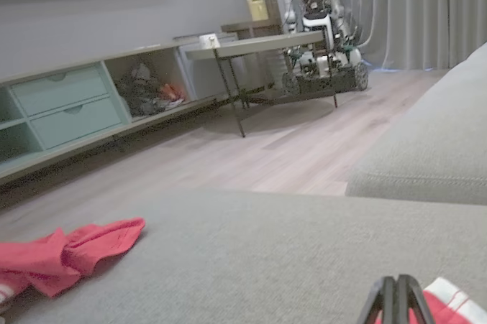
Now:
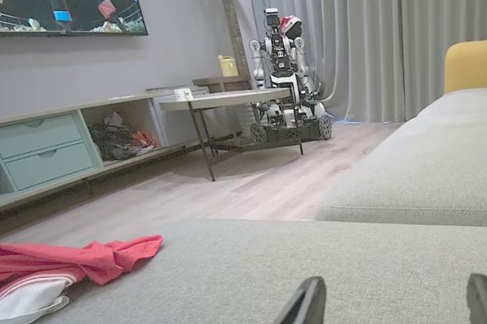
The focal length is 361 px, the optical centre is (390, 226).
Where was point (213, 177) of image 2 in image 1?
[243, 132]
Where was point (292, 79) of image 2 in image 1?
[325, 21]
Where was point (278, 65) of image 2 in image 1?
[310, 5]
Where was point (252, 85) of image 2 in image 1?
[282, 29]
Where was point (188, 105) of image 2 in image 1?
[214, 53]
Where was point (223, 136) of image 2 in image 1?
[254, 88]
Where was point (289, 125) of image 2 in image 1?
[323, 74]
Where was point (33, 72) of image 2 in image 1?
[56, 22]
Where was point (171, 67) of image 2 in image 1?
[198, 11]
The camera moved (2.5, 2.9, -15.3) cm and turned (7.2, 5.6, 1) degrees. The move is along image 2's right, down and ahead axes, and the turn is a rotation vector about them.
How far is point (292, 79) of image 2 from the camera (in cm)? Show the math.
In image 1: (325, 21)
Lens distortion: small
With the camera's turn undone = (325, 21) rotated by (-7.2, -5.6, -1) degrees = (290, 75)
Parallax in y = 75 − 79 = -4 px, too small to triangulate
Depth ≈ 271.4 cm
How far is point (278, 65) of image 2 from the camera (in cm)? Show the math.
In image 1: (310, 5)
Lens distortion: small
With the camera's turn undone = (310, 5) rotated by (-7.2, -5.6, -1) degrees = (275, 60)
Parallax in y = 60 − 65 = -5 px, too small to triangulate
Depth ≈ 269.5 cm
